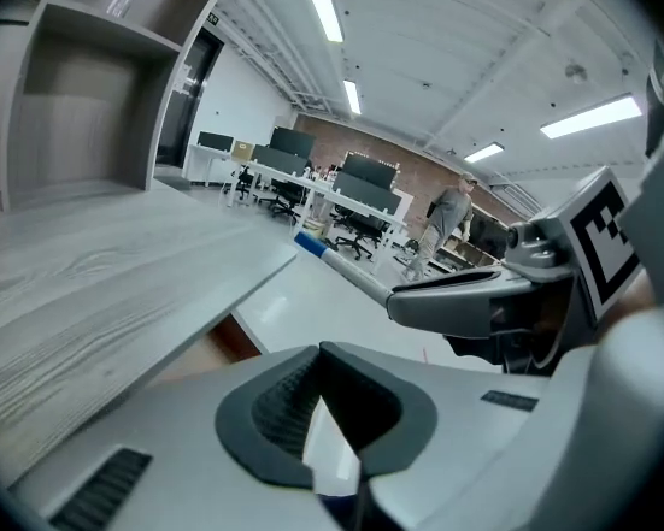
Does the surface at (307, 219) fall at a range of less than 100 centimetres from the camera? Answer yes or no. no
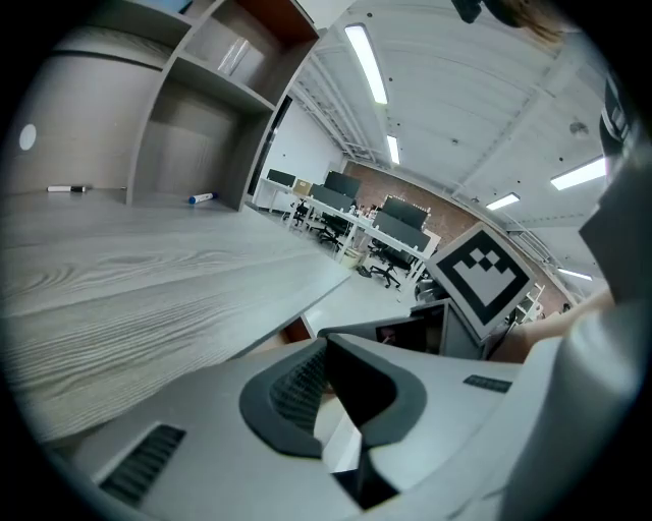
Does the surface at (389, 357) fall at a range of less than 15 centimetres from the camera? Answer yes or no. yes
